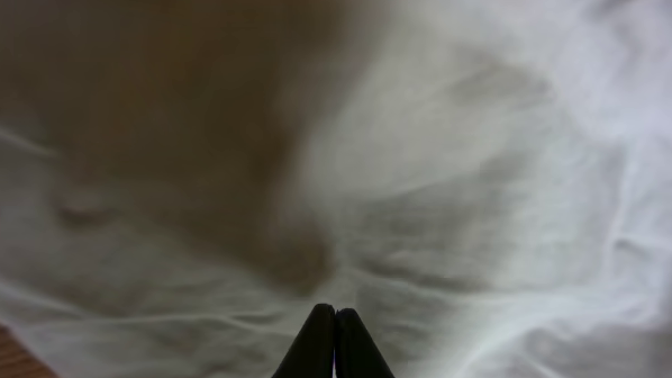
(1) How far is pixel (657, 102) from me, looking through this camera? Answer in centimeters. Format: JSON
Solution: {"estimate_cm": 10.9}
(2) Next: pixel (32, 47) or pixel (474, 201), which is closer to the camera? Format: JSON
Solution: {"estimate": "pixel (32, 47)"}
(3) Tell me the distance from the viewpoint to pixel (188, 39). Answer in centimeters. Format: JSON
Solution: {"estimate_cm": 8.5}
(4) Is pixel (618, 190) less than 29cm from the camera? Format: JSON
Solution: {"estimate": true}
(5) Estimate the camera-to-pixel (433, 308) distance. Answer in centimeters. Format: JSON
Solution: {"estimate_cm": 11.6}
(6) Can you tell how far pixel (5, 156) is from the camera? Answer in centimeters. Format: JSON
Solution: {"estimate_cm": 9.0}
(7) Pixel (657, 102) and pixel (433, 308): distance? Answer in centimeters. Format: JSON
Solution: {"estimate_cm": 9.3}
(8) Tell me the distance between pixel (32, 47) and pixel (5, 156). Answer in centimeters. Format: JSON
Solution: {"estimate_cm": 2.9}
